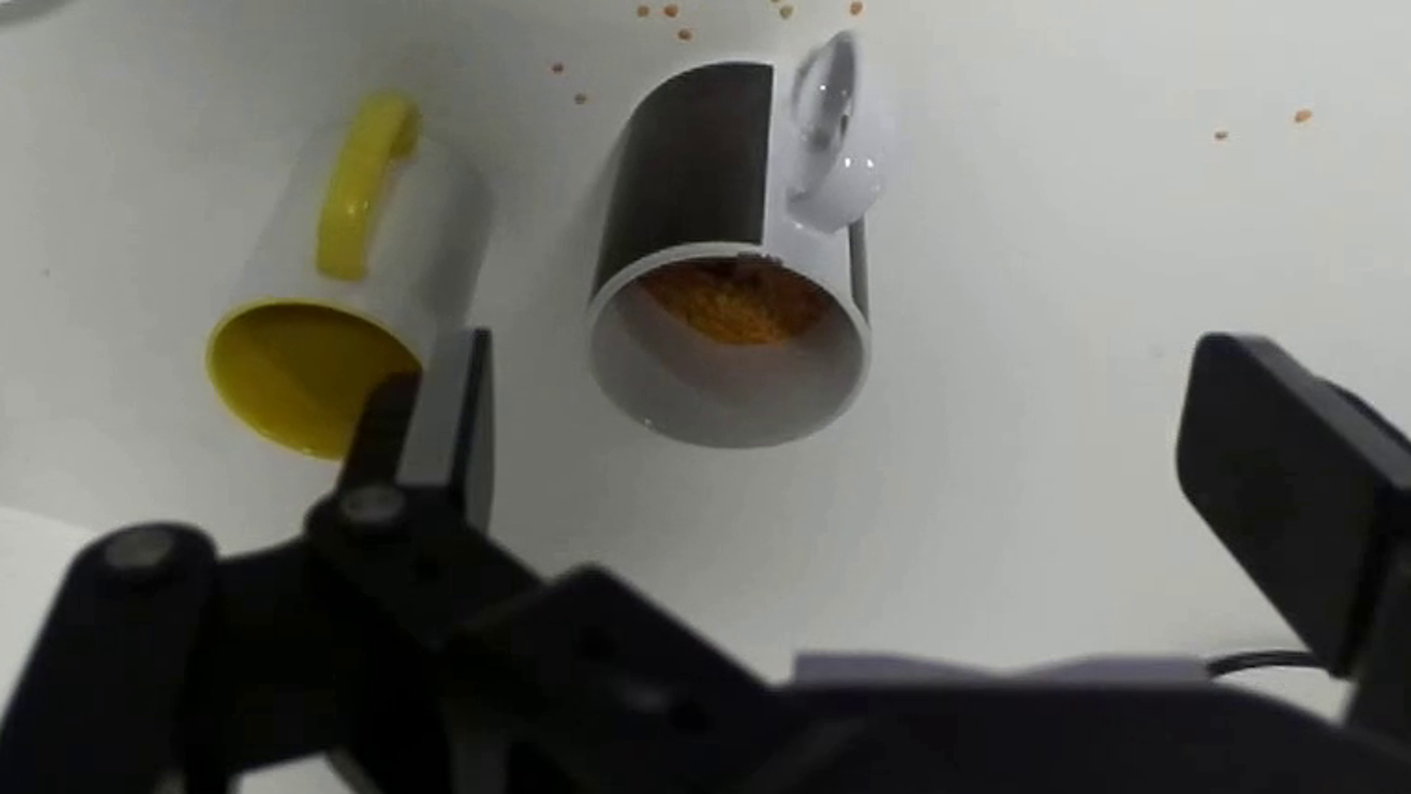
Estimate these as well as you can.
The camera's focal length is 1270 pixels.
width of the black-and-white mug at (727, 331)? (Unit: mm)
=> Probably around 81 mm.
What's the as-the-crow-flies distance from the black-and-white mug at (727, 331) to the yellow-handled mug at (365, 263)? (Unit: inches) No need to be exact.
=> I get 5 in.
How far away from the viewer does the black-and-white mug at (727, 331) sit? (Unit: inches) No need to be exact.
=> It's 18 in away.
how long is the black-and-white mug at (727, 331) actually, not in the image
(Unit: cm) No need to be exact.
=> Best guess, 13 cm.
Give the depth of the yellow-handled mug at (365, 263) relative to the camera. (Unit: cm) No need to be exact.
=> Around 41 cm.
